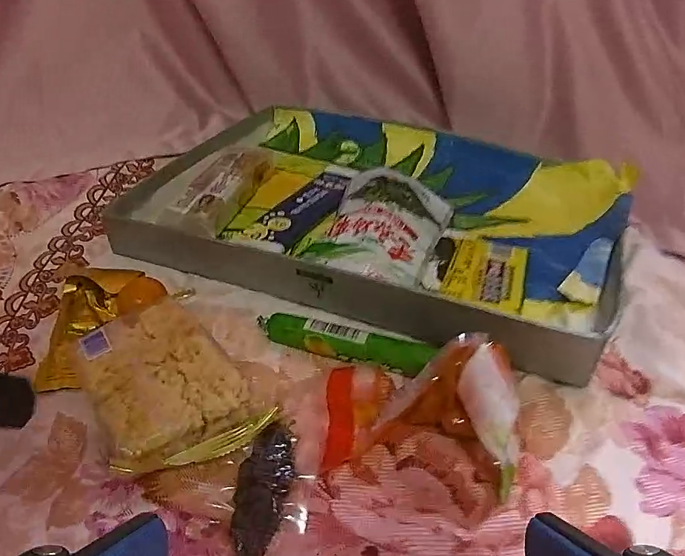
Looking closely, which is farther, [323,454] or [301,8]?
[301,8]

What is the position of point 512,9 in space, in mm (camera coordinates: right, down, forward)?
(162, -272, 485)

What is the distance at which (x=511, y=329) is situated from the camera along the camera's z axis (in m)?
0.278

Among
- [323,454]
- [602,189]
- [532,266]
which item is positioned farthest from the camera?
[602,189]

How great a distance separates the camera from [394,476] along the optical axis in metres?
0.242

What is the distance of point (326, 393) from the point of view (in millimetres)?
283

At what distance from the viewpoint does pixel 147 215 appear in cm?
42.2

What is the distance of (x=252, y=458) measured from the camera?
9.61 inches

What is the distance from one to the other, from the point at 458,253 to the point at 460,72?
254 millimetres

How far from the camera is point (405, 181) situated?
42.6 centimetres

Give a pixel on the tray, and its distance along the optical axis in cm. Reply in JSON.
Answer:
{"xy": [221, 269], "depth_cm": 35.4}

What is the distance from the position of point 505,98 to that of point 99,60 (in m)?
0.454

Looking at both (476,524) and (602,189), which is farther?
(602,189)

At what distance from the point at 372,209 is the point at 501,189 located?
14.9 centimetres

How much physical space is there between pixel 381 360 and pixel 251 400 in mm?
74

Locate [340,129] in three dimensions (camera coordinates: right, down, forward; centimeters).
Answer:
(-0.2, -14.7, 53.4)

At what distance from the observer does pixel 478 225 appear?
42.3 centimetres

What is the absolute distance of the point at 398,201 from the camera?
39.9 cm
